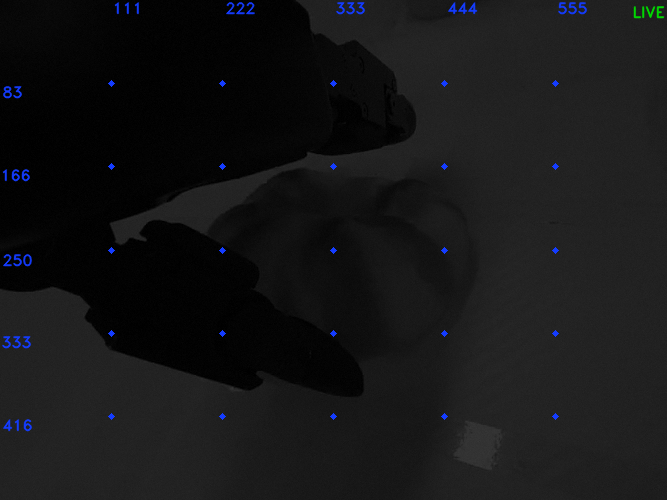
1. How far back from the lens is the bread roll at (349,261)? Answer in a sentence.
The distance from the camera to the bread roll at (349,261) is 13 cm.
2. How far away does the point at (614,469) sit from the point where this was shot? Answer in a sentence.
Looking through the camera, the point at (614,469) is about 11 cm away.
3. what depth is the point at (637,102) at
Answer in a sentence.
The distance from the camera to the point at (637,102) is 19 cm.
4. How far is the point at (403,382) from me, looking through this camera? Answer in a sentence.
Along the camera's viewing axis, the point at (403,382) is 15 cm out.
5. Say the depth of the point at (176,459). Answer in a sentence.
From the look of it, the point at (176,459) is 16 cm from the camera.
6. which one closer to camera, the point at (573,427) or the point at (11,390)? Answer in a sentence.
For the point at (573,427) versus the point at (11,390), closer to the camera is the point at (573,427).
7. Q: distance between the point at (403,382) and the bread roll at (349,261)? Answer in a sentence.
The actual distance between the point at (403,382) and the bread roll at (349,261) is close to 5 cm.
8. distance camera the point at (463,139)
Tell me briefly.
The depth at the point at (463,139) is 22 cm.
